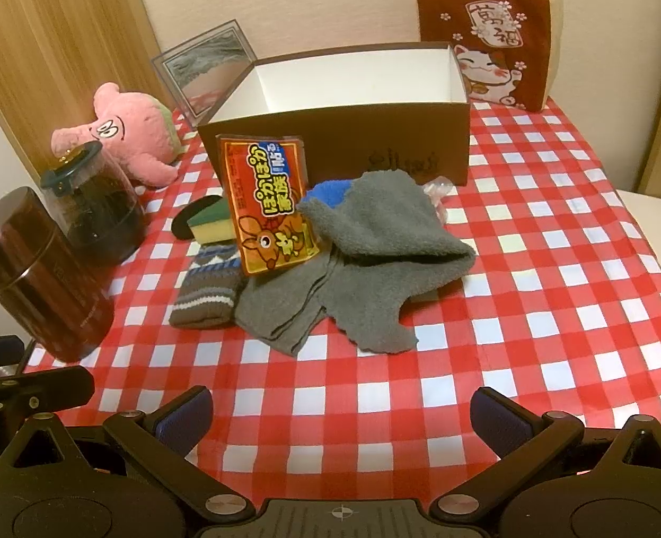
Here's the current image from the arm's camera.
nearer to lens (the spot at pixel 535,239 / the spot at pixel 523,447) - the spot at pixel 523,447
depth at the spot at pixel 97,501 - 4.9 cm
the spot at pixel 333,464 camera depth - 29.2 cm
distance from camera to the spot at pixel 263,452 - 30.7 cm
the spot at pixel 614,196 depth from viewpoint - 41.2 cm
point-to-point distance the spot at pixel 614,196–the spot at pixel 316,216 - 38.4 cm
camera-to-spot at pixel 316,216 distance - 36.3 cm
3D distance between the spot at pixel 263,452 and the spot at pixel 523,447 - 28.2 cm
